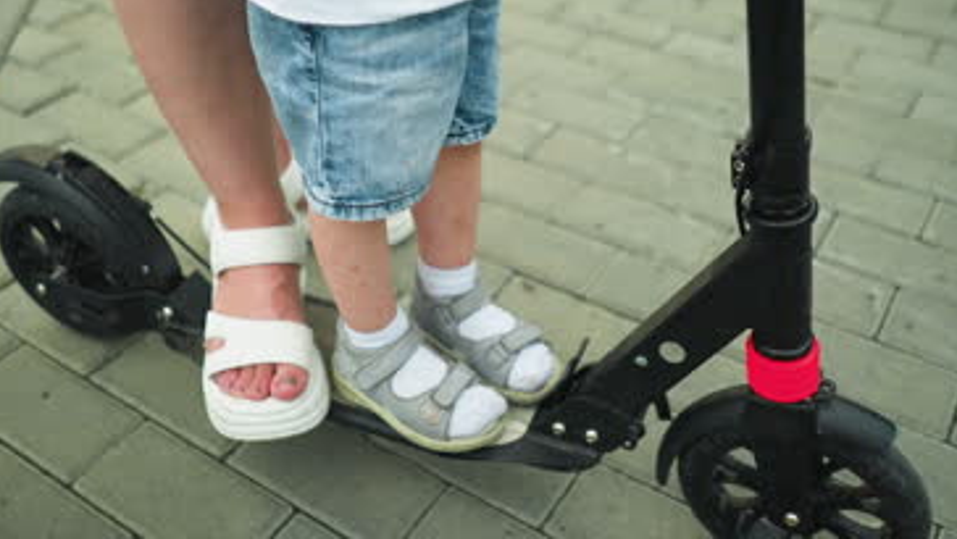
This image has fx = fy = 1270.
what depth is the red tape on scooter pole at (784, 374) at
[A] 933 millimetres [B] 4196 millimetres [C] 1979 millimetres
A
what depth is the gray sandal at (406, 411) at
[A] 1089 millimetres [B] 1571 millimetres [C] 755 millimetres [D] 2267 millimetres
A
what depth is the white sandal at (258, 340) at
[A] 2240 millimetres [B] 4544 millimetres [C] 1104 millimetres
C
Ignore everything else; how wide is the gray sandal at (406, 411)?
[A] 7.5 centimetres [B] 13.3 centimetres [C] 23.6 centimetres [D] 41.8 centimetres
A
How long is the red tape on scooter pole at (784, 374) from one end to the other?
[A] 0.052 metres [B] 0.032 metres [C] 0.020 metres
A
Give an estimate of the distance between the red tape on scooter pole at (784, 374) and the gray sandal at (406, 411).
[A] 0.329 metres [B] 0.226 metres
A
